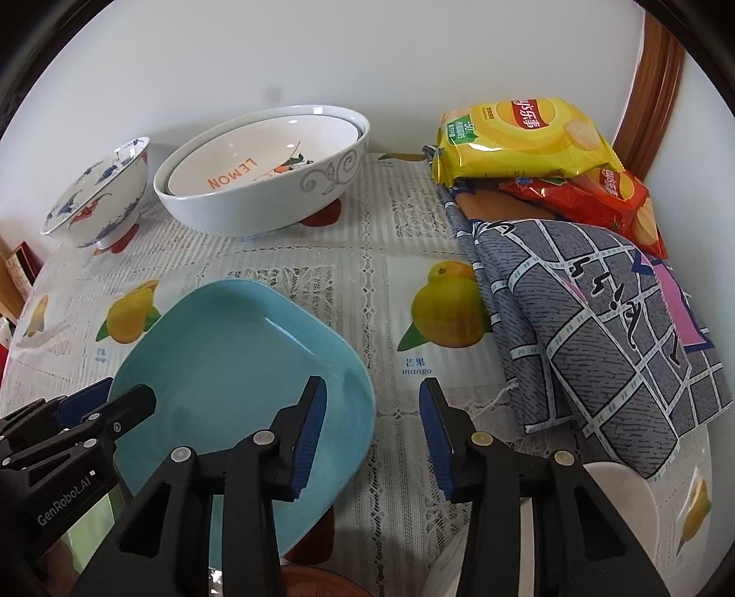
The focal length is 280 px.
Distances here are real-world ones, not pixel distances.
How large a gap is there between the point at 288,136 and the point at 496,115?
0.221 metres

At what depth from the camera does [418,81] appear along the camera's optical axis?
25.3cm

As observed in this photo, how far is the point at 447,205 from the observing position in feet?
0.792

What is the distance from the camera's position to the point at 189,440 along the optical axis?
0.127 meters

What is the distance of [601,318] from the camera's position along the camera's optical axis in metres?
0.142

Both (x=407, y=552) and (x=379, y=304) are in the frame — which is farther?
(x=379, y=304)

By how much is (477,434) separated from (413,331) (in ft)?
0.336

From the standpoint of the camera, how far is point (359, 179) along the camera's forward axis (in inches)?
10.67

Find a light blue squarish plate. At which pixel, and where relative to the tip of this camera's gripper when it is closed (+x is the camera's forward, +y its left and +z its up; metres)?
(229, 358), offset (0.025, 0.087, 0.009)

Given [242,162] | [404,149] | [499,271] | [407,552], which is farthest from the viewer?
[404,149]

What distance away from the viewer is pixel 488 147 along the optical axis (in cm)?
20.3

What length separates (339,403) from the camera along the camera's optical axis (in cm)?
14.1

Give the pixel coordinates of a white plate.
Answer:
[633, 496]

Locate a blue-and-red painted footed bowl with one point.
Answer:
[96,201]

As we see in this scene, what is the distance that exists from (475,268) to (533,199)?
0.130m

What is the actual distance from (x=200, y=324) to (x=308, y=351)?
2.92 inches

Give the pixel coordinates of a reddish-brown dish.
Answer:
(313, 580)

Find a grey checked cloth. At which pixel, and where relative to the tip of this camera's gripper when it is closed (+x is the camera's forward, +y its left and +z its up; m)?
(597, 331), offset (-0.025, -0.106, 0.028)

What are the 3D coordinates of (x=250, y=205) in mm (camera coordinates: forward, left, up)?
(162, 79, 70)

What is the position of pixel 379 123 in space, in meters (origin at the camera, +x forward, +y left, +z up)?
(0.297, -0.007, 0.238)

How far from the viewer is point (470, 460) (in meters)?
0.067

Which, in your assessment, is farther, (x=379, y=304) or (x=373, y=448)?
(x=379, y=304)
